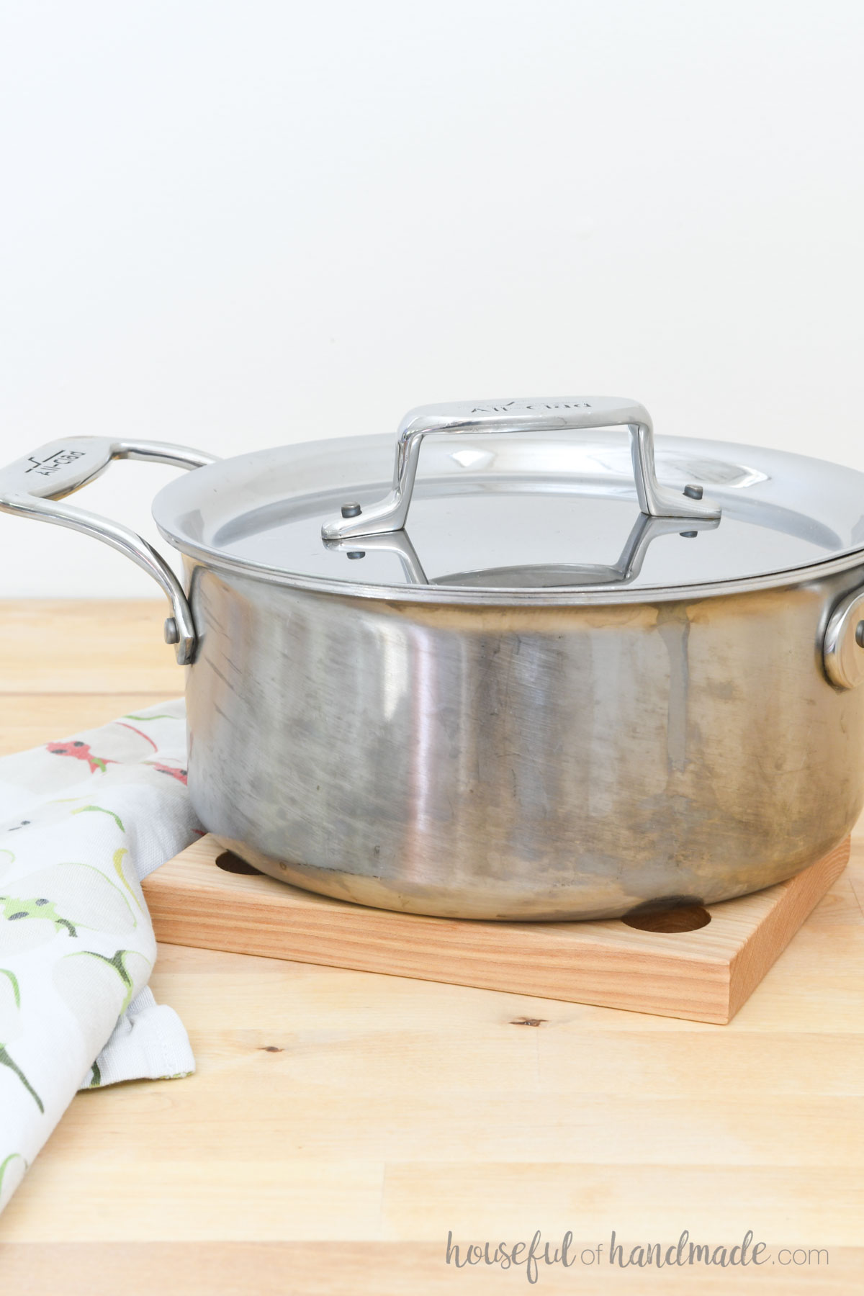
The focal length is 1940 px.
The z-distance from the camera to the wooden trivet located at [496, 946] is 26.4 inches.
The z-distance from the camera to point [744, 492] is 29.7 inches.
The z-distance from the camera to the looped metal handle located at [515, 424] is 26.6 inches.
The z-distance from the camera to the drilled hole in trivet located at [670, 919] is 27.0 inches.
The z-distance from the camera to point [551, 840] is 25.1 inches.
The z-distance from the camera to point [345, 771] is 25.6 inches.
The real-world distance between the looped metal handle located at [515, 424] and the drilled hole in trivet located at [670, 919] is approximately 7.2 inches.
